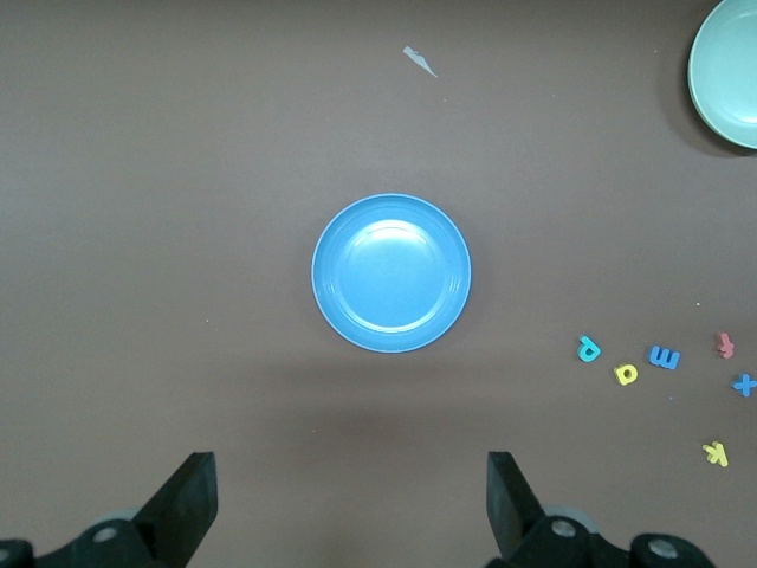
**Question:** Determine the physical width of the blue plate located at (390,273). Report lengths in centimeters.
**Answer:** It measures about 19.7 cm.

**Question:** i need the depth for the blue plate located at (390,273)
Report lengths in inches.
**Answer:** Roughly 23.0 in.

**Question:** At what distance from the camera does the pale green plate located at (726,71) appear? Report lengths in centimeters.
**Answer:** The depth is 55.9 cm.

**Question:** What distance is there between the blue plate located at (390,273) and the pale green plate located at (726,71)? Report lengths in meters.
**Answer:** They're about 0.482 m apart.

